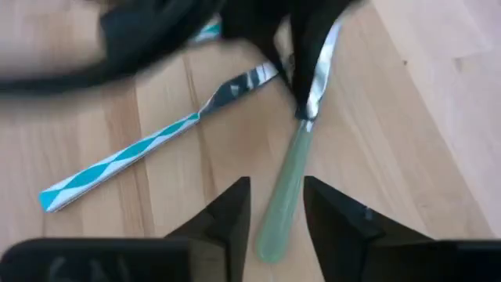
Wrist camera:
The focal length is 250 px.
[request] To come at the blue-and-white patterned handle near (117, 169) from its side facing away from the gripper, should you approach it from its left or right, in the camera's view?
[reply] left
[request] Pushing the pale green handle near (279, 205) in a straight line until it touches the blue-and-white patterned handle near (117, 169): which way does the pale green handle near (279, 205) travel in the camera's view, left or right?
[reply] left
